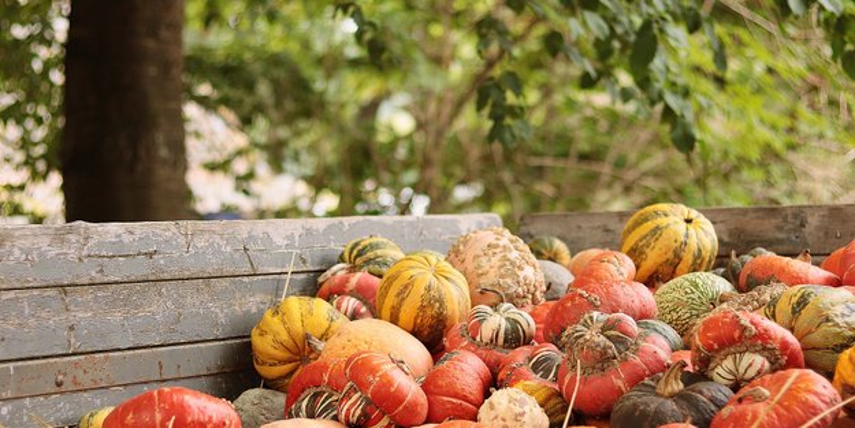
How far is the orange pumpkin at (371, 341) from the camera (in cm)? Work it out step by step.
Edge pixels: (307, 335), (432, 357)
Actual span ~ 37.5 cm
Apparent span = sqrt((432 - 307)**2 + (357 - 335)**2) = 127 px
Focal length ~ 920 px
Depth = focal length * actual span / apparent span = 920 * 37.5 / 127 = 271.7 cm
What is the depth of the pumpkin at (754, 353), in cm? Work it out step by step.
Edge pixels: (690, 349), (802, 349)
Actual span ~ 26.0 cm
Apparent span = 802 - 690 = 112 px
Depth = focal length * actual span / apparent span = 920 * 26.0 / 112 = 213.6 cm
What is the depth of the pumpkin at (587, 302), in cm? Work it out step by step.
Edge pixels: (543, 328), (653, 295)
Actual span ~ 33.3 cm
Apparent span = sqrt((653 - 543)**2 + (328 - 295)**2) = 115 px
Depth = focal length * actual span / apparent span = 920 * 33.3 / 115 = 266.4 cm
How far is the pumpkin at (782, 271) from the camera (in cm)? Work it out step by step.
Edge pixels: (737, 284), (839, 278)
Actual span ~ 33.3 cm
Apparent span = sqrt((839 - 737)**2 + (284 - 278)**2) = 102 px
Depth = focal length * actual span / apparent span = 920 * 33.3 / 102 = 300.4 cm
